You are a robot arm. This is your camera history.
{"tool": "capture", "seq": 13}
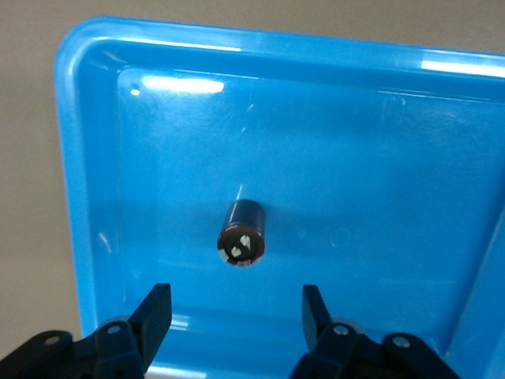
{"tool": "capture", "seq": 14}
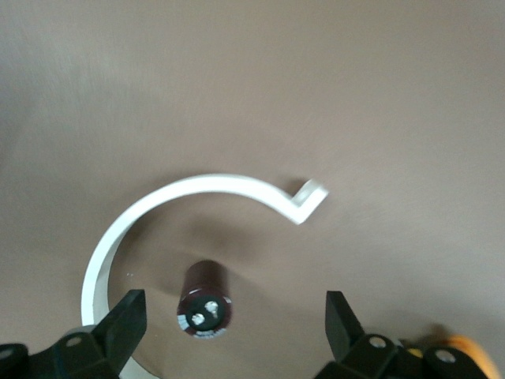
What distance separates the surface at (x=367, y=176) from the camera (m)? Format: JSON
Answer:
{"value_m": 0.211}
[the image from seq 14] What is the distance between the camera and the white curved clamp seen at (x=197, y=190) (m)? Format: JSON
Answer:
{"value_m": 0.176}
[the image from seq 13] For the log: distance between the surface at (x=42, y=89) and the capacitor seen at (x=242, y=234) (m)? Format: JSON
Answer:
{"value_m": 0.173}
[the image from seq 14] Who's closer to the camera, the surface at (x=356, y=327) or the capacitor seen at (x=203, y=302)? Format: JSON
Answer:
{"value": "surface at (x=356, y=327)"}
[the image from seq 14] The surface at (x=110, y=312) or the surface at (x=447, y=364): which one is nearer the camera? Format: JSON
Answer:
{"value": "surface at (x=447, y=364)"}
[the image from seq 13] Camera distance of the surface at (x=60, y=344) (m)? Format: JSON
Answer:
{"value_m": 0.101}
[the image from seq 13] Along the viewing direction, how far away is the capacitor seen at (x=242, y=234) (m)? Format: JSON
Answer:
{"value_m": 0.189}
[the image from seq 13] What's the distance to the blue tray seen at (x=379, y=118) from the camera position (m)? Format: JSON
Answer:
{"value_m": 0.207}
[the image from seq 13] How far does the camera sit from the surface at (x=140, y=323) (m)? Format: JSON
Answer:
{"value_m": 0.119}
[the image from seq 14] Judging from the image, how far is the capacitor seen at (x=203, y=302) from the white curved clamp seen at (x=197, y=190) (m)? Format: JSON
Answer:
{"value_m": 0.061}
